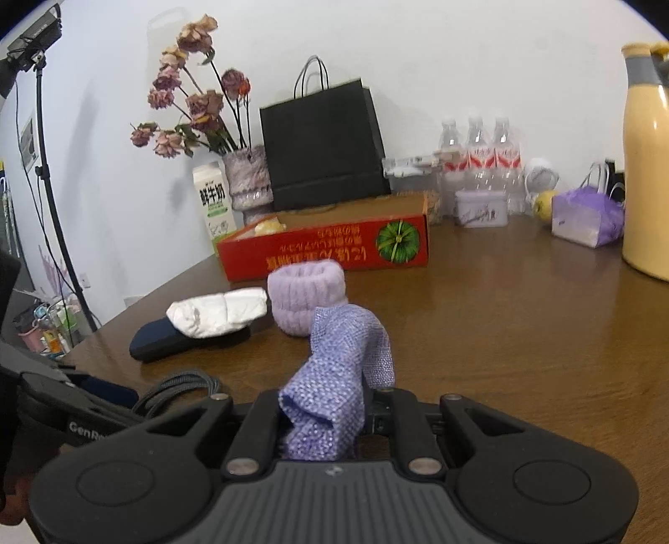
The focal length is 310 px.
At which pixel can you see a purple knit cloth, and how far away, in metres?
(335, 377), 0.093 metres

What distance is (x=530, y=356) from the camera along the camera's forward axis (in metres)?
0.199

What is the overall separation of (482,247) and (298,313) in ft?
1.042

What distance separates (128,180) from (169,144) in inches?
21.47

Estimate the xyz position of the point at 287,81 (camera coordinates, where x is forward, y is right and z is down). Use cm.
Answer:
(63.3, -12.2, -55.3)

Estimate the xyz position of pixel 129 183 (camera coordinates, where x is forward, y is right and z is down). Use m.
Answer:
(0.918, -0.771, -0.441)

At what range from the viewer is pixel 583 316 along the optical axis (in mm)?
220

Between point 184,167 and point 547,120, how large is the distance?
1010 millimetres

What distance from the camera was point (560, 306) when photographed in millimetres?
244

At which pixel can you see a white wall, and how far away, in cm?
(460, 63), 50.1 cm

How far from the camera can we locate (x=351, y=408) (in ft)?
0.285

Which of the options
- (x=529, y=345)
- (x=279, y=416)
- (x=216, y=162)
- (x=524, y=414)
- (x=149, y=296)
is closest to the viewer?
(x=279, y=416)

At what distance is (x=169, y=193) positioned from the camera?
2.908ft

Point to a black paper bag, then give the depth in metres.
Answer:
(322, 142), 0.586 metres

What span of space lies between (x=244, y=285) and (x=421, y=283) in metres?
0.271

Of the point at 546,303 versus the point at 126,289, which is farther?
the point at 126,289

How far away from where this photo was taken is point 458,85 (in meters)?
0.530

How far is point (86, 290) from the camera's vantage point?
133.0 cm

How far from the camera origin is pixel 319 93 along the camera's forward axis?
539 mm
